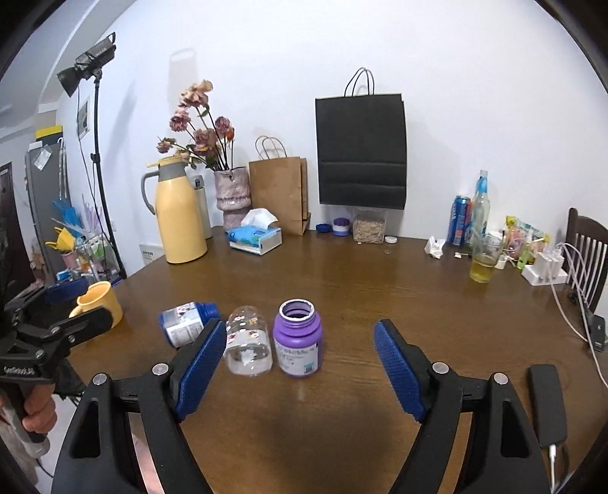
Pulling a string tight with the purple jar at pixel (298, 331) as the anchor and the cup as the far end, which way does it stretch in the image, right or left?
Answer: left
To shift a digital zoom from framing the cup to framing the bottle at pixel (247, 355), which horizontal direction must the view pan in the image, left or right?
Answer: right
